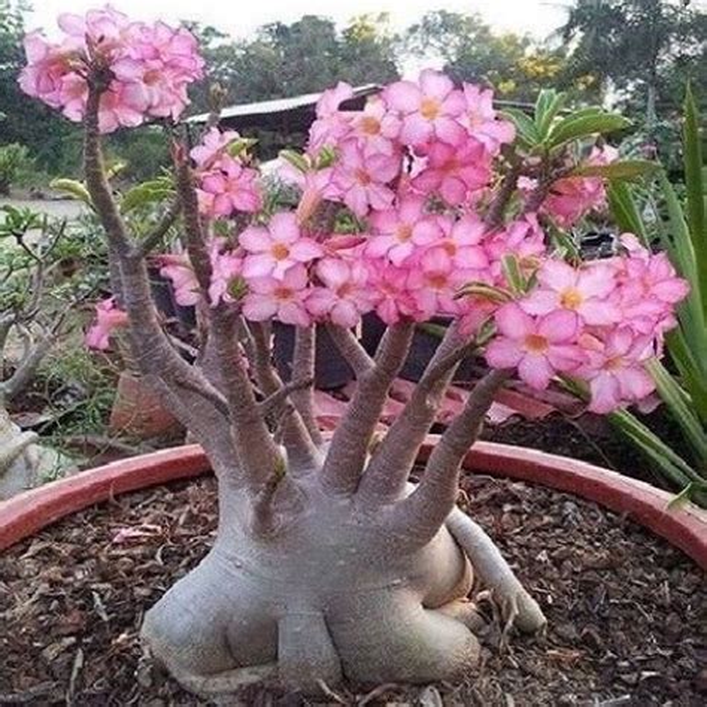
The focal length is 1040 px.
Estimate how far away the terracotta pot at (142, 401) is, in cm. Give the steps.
Edges: (109, 427), (182, 427)
Real size ≈ 14.2 cm
Apparent size = 182 - 109 = 73 px
Depth = focal length × real size / apparent size = 1040 × 14.2 / 73 = 202.3 cm
